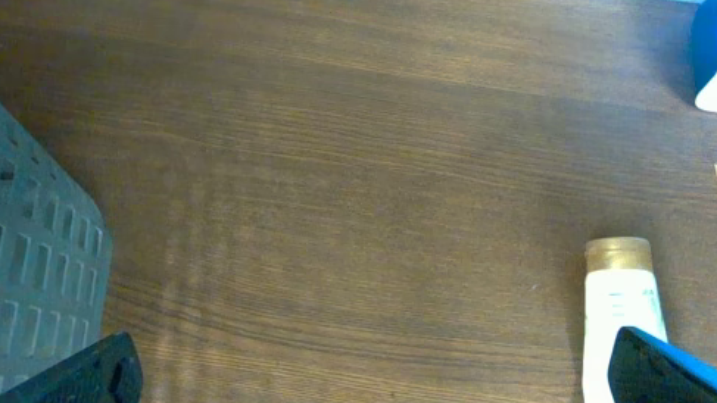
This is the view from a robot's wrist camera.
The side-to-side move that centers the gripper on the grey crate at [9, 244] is 206 millimeters left.
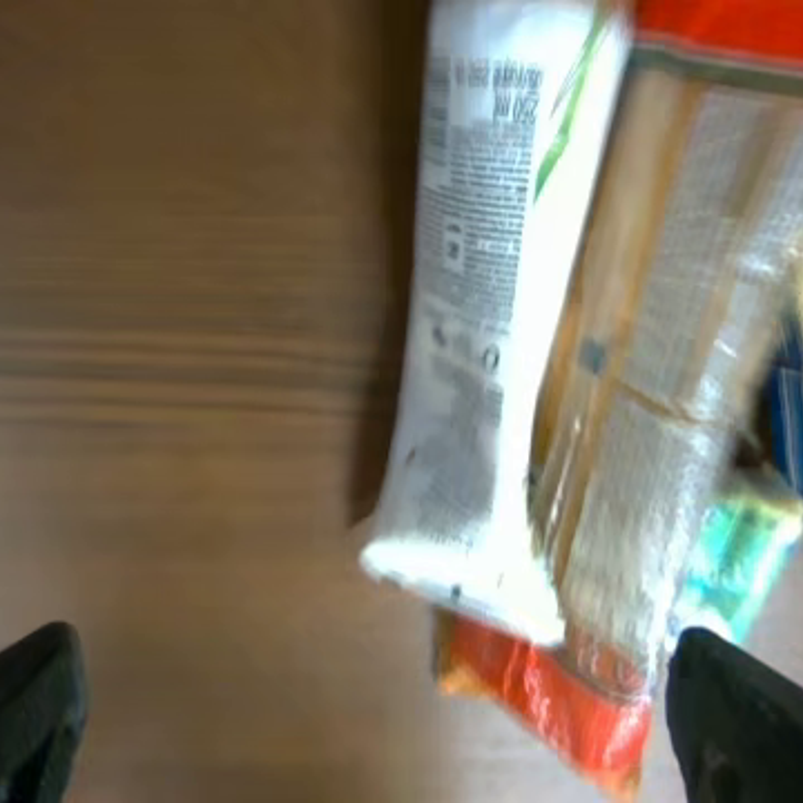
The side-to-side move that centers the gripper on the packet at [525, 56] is 36 millimeters right.
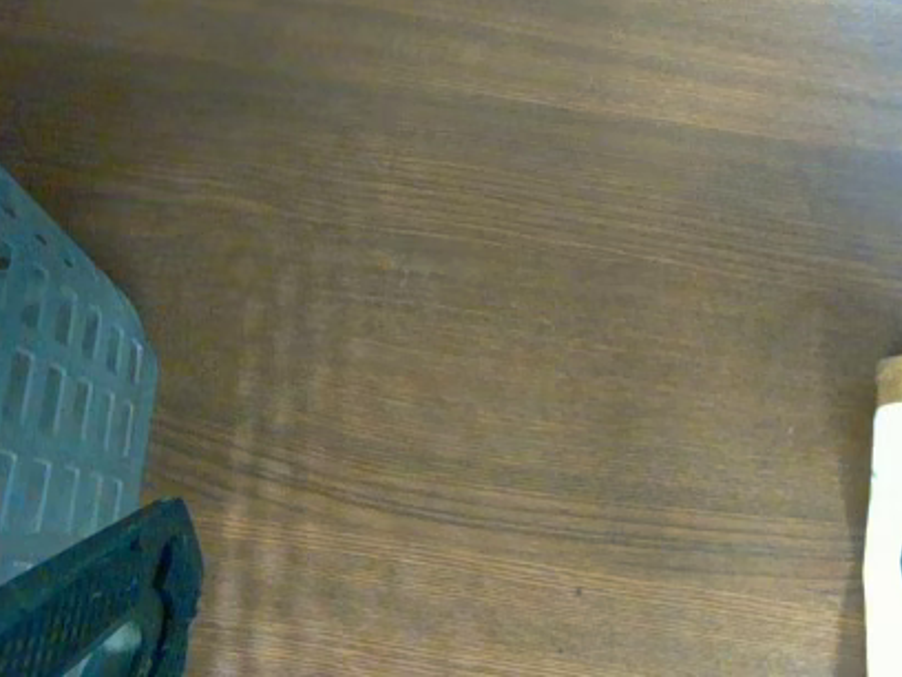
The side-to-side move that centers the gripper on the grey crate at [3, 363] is 206 millimeters left.
